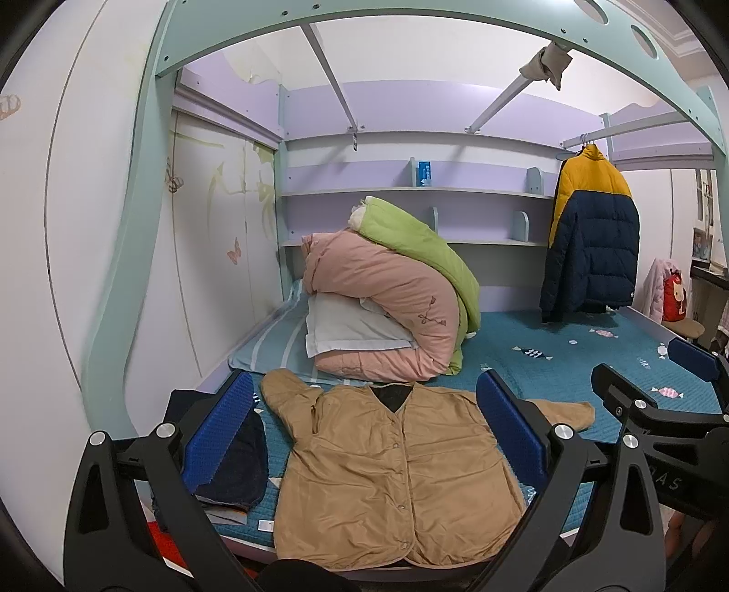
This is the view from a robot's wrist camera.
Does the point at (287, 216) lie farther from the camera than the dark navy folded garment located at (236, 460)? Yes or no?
yes
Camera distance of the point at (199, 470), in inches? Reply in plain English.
From where the picture was taken, the point at (199, 470) is about 2.6in away.
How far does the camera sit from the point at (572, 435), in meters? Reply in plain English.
The point at (572, 435) appears at a camera distance of 0.061m.
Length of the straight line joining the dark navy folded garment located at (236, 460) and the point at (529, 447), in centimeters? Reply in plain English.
The dark navy folded garment located at (236, 460) and the point at (529, 447) are 61.7cm apart.
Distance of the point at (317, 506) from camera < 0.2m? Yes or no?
no
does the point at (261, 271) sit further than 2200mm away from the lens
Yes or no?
no
